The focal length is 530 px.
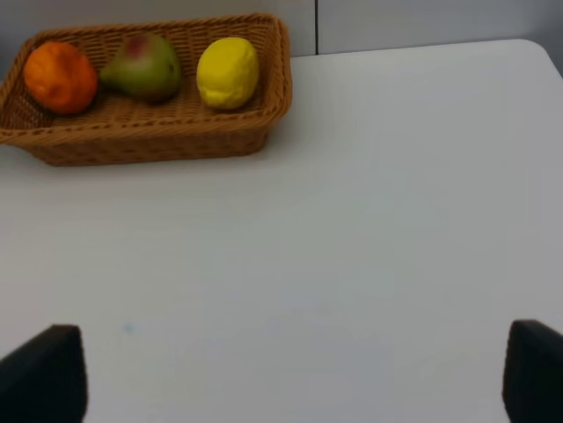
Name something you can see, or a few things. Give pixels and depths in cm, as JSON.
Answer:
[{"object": "orange-tan basket", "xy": [149, 140], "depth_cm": 51.4}]

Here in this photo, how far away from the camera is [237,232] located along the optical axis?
0.485 metres

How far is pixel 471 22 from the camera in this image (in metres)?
0.644

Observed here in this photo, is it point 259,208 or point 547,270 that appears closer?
point 547,270

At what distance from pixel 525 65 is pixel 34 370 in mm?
653

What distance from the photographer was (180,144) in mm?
526

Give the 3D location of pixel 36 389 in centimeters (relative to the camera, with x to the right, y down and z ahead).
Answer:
(-4.5, 3.2, 9.8)

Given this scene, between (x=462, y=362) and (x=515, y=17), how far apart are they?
453 millimetres

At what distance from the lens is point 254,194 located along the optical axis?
0.516m

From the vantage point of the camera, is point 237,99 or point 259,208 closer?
point 259,208

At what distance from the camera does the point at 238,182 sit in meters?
0.529

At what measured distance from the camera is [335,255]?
459 mm

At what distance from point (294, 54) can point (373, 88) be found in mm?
119

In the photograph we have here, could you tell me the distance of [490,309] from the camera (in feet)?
1.357

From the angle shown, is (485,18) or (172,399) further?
(485,18)

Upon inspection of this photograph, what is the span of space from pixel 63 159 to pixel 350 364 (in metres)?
0.347

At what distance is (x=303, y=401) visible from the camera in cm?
37.6

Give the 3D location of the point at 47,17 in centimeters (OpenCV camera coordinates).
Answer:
(-27.2, -23.0, 62.4)
